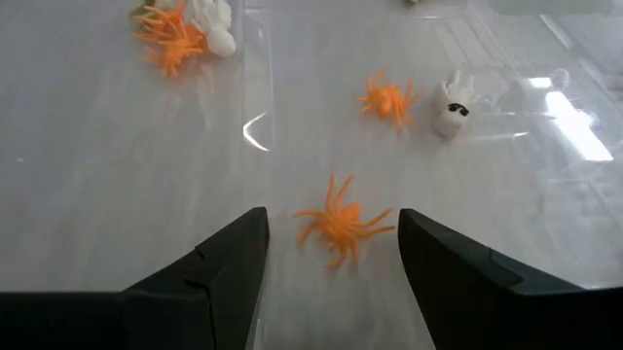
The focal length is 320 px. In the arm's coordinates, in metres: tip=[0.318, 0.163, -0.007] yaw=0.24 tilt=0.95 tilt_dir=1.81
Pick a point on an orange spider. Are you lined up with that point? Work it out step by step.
Orange spider: pixel (338, 227)
Where the gripper would land if it went straight down: (339, 229)
Error right in the image: about 0.000 m
Error up in the image: about 0.001 m
Image right, in the arm's axes = (cos(yaw), sin(yaw)) = (cos(0.24), sin(0.24)) = (0.971, 0.238)
Image up, in the arm's axes = (-sin(yaw), cos(yaw)) = (-0.238, 0.971)
Move = error right * image right + error up * image up = 0.000 * (0.971, 0.238) + 0.001 * (-0.238, 0.971) = (0.000, 0.001) m
New position = tip + move = (0.318, 0.163) + (0.000, 0.001) = (0.318, 0.164) m
Distance to move = sqrt(0.000^2 + 0.001^2) = 0.001 m
Lined up (within 0.02 m)? 0.001 < 0.02, so yes
